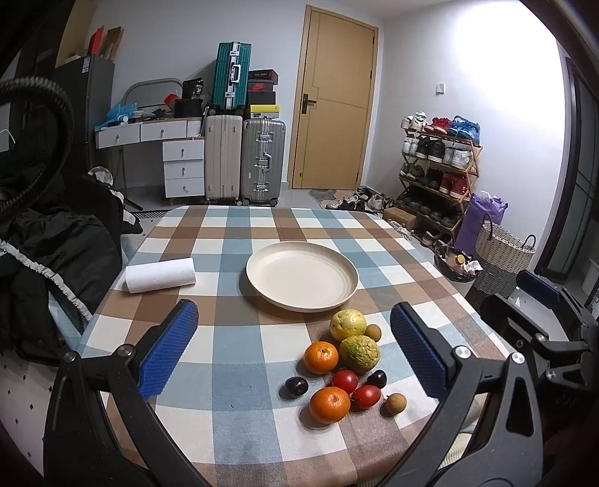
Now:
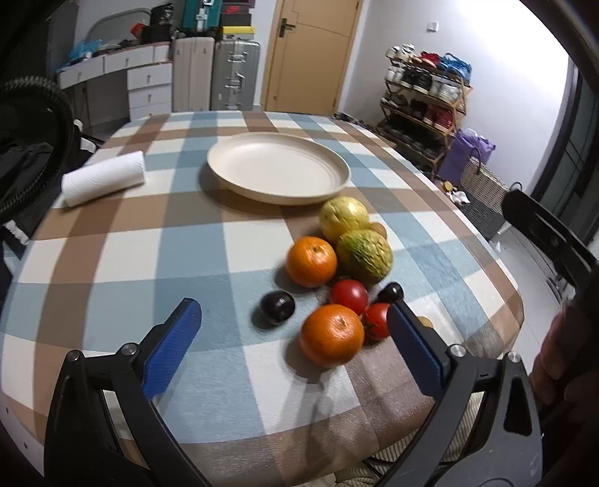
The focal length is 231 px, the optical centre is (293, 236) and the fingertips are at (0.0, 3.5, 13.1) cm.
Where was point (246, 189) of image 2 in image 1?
[276, 302]
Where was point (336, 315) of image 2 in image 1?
[332, 393]
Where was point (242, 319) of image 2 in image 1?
[273, 393]
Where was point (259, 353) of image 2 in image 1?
[282, 414]
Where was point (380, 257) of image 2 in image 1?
[368, 355]
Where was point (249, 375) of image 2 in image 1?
[275, 427]
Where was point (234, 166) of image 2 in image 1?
[266, 277]
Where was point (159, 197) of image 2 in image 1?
[208, 299]
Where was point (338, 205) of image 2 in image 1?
[343, 317]
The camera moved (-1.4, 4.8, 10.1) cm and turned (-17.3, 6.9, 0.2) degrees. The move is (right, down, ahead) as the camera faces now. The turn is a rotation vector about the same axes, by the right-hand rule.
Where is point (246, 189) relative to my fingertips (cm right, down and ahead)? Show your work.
Same point in image 1: (276, 302)
Lens distortion: too large to triangulate
Estimated depth ≈ 24.2 cm
Right of the camera ≈ -5.1 cm
Down from the camera ≈ -5.0 cm
From the fingertips = (right, down, depth) − fingertips = (-5.1, -5.0, 24.2) − (0.0, 3.5, 13.1) = (-5.1, -8.5, 11.1) cm
Between the fingers? no
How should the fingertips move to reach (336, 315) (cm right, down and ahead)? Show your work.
Same point in image 1: (332, 393)
Lens distortion: too large to triangulate
Estimated depth ≈ 13.5 cm
Right of the camera ≈ 2.7 cm
Down from the camera ≈ 4.9 cm
From the fingertips = (right, down, depth) − fingertips = (2.7, 4.9, 13.5) − (0.0, 3.5, 13.1) = (2.7, 1.4, 0.4) cm
Between the fingers? maybe
